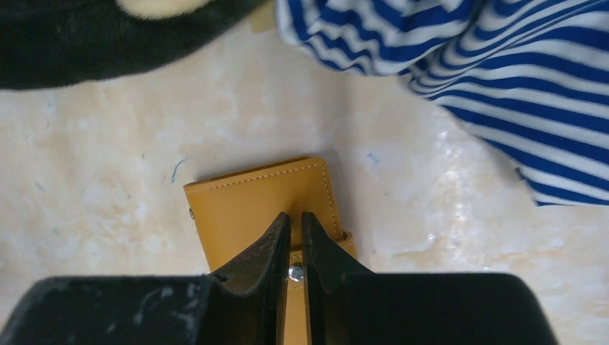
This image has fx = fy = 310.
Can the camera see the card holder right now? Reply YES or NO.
YES
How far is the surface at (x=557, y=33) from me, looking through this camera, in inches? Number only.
3.8
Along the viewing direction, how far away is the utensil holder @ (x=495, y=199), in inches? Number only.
Can't see any utensil holder
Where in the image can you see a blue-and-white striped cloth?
(x=503, y=80)
